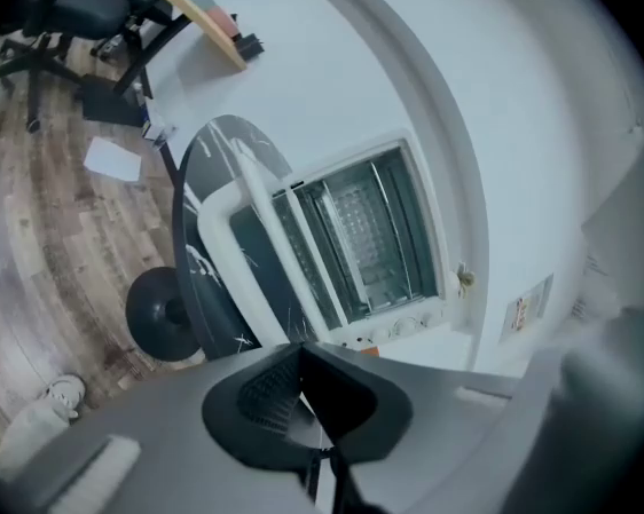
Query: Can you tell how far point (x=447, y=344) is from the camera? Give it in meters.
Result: 1.032m.
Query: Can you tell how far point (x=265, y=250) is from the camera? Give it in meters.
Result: 0.201m.
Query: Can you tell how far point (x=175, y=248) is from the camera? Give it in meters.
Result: 0.094m.
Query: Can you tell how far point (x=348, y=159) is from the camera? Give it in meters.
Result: 0.281m.
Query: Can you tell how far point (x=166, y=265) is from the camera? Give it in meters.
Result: 0.639m.
